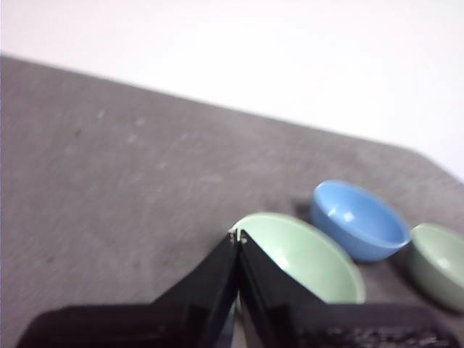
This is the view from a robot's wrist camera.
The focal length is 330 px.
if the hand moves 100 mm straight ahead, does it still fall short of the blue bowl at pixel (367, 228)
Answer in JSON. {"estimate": true}
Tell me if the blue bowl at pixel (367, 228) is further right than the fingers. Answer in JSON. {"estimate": true}
